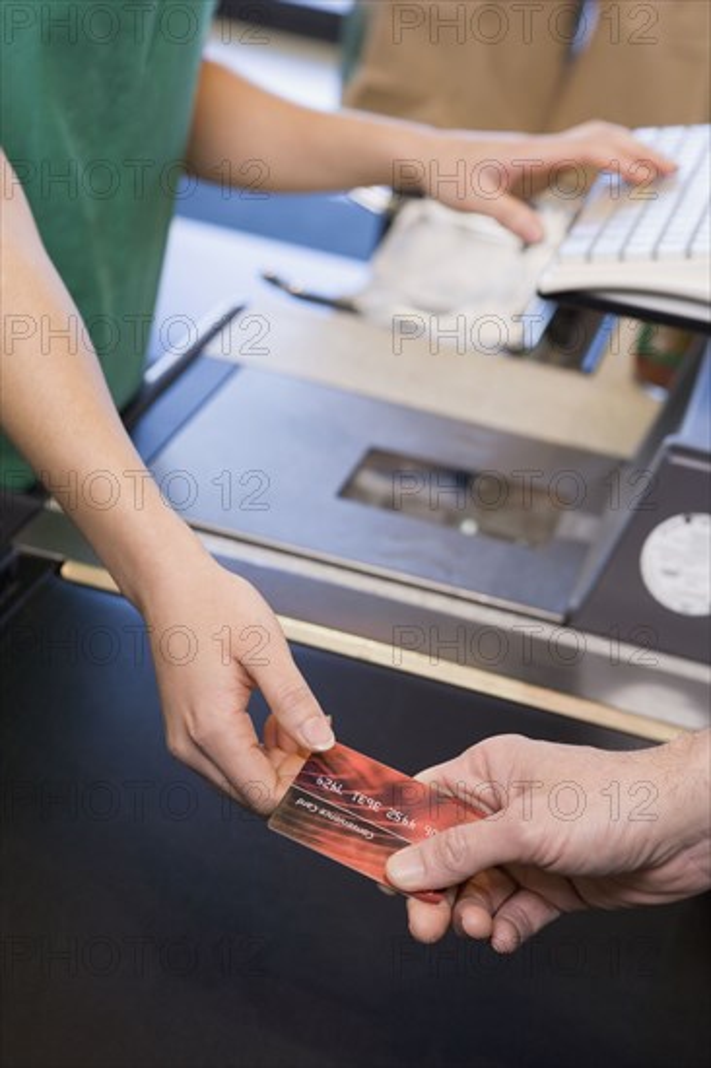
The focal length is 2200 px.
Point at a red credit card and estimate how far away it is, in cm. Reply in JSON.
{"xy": [364, 812], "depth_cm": 84.0}
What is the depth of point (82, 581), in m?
0.987
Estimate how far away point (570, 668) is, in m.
0.976
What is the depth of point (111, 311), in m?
1.068
